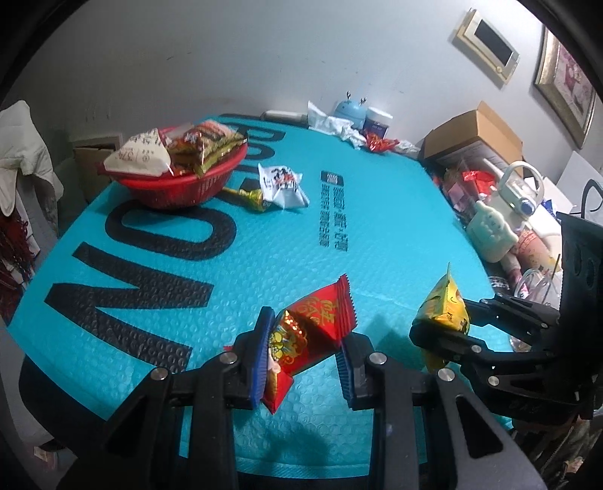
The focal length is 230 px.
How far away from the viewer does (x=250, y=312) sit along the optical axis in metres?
0.18

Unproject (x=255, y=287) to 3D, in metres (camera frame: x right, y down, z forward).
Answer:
(-0.039, 0.028, 0.200)

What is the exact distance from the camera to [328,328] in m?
0.10

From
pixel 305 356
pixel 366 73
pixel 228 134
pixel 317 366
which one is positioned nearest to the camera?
pixel 305 356

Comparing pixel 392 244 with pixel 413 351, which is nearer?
pixel 413 351

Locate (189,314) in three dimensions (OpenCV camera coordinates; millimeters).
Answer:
(-89, 48, 168)

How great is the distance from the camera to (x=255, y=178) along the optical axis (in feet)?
1.05

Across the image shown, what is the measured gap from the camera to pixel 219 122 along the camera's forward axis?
461 millimetres

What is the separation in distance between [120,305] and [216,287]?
0.09 m

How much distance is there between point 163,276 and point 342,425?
7.60 inches

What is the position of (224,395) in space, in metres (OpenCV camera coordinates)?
(-0.024, 0.045, 0.062)

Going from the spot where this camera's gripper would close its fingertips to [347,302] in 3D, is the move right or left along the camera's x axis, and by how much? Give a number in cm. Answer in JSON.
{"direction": "right", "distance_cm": 2.3}

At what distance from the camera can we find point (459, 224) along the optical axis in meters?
0.35

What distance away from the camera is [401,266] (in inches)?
10.19

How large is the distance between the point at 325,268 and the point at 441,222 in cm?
26.1

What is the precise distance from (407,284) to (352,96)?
21.57 inches

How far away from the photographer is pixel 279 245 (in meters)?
0.24

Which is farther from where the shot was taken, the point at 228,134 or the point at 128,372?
the point at 228,134

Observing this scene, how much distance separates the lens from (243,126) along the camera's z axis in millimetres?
460

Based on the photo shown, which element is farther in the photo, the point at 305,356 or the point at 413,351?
the point at 413,351

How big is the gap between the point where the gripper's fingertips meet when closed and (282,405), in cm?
7.1

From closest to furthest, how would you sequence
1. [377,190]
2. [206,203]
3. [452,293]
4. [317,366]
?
[452,293], [317,366], [206,203], [377,190]

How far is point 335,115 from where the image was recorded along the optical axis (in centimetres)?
52.2

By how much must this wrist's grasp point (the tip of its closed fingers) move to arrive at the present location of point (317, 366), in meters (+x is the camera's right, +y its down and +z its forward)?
(0.014, 0.051, 0.032)

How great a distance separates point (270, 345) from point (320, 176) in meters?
0.31

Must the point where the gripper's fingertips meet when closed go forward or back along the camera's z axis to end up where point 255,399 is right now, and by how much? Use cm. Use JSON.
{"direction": "back", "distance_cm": 6.4}

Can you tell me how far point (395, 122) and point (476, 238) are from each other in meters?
0.43
